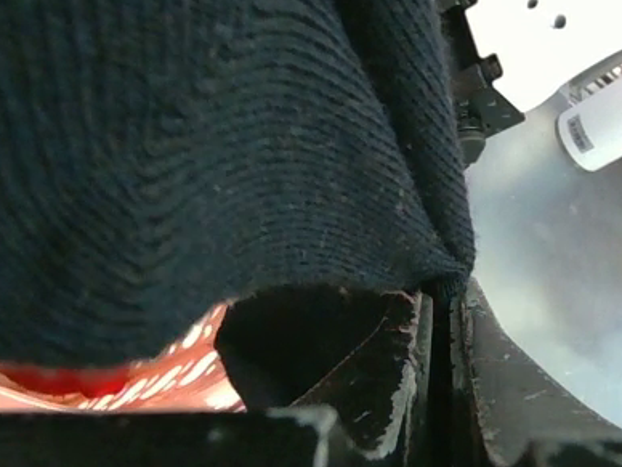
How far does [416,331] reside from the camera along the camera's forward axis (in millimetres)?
110

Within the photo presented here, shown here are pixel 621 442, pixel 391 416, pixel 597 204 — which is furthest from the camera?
pixel 597 204

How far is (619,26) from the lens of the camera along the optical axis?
1.090ft

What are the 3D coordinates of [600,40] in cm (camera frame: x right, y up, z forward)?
(15.2, 10.1, 34.0)

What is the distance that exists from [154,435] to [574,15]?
0.354 metres

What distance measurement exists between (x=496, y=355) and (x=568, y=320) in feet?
1.706

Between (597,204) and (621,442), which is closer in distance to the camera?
(621,442)

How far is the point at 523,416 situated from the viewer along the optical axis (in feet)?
0.245

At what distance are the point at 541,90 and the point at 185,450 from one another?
14.57 inches

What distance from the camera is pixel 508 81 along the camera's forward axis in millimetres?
360

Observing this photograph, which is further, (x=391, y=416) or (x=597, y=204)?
(x=597, y=204)

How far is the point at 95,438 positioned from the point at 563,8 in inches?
14.02

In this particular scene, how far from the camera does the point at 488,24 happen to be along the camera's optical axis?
361 mm

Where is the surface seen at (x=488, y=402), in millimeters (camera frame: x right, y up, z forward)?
(21, -20, 81)

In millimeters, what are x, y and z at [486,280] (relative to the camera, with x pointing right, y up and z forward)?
(138, -37, 533)

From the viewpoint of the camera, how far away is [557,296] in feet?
1.896

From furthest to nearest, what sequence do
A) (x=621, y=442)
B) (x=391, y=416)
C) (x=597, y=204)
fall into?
1. (x=597, y=204)
2. (x=391, y=416)
3. (x=621, y=442)

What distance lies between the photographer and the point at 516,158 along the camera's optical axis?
62.3cm

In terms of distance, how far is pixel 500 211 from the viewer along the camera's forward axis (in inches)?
22.82

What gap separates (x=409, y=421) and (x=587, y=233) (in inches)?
24.74

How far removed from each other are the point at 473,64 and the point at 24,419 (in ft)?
1.160

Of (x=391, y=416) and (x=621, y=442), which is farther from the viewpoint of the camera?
(x=391, y=416)

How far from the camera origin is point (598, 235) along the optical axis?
656 mm
